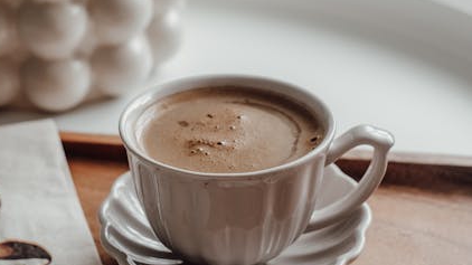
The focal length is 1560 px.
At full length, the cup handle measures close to 4.6 centimetres.
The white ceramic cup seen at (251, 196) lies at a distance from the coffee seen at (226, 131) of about 3.9 centimetres.
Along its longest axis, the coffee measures 7.1 centimetres.
